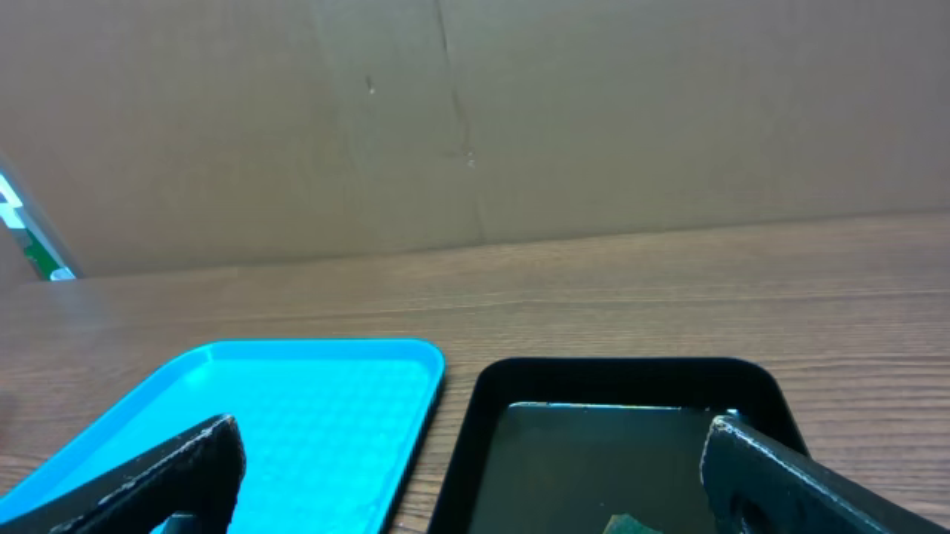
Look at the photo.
Is the black tray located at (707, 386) at a distance of less than 60 cm from the tips of the gripper fingers? -> yes
